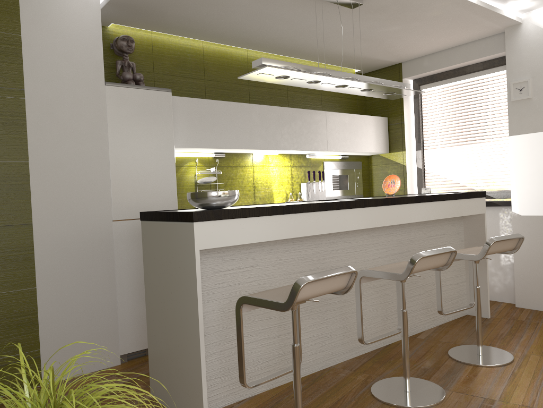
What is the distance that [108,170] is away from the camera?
3.45 meters

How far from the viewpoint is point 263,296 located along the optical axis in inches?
83.7

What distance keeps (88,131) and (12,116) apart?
49cm

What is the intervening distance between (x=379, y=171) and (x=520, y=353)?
9.73 feet

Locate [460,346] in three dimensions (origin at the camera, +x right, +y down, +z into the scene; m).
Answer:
(1.39, 1.05, 3.47)

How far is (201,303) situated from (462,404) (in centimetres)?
154

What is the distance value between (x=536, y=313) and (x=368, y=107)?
9.88 ft

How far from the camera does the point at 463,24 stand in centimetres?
432

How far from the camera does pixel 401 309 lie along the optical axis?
2.75m

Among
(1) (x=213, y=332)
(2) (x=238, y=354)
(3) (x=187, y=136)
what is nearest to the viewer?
(2) (x=238, y=354)

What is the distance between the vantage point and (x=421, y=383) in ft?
9.37

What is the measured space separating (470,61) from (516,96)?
728 millimetres

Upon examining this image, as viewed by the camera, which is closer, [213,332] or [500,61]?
[213,332]

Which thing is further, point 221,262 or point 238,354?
point 221,262

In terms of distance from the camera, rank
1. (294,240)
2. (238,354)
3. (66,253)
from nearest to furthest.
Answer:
(238,354) < (294,240) < (66,253)

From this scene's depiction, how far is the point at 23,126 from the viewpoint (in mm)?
3098

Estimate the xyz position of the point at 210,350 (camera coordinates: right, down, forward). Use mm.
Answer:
(-344, 821, 2643)

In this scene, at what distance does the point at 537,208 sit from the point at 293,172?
7.88 ft

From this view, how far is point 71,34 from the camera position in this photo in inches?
130

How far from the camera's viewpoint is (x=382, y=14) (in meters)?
3.97

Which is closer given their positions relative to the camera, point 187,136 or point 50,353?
point 50,353

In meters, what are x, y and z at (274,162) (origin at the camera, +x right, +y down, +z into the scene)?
(0.04, -0.44, 5.03)

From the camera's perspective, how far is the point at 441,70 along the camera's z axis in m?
5.25
